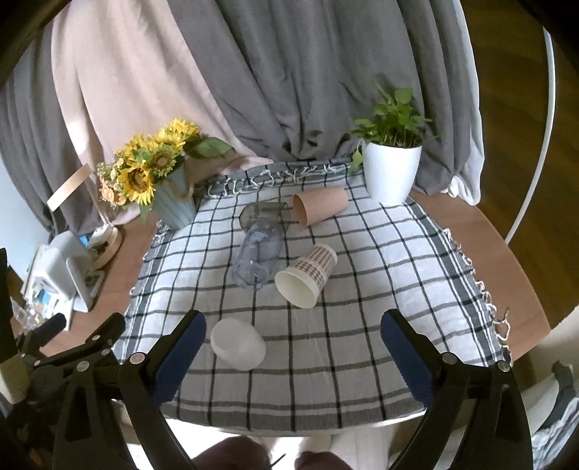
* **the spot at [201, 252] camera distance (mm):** 476
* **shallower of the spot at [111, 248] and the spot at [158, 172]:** spot at [158, 172]
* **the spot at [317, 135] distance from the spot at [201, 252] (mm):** 414
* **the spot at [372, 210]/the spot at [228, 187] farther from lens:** spot at [228, 187]
